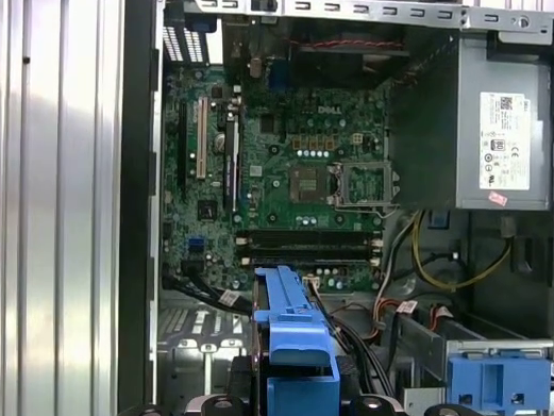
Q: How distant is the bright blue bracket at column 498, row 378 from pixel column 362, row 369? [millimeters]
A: 115
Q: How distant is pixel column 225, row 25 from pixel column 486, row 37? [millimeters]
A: 214
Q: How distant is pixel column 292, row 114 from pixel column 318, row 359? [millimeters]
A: 381
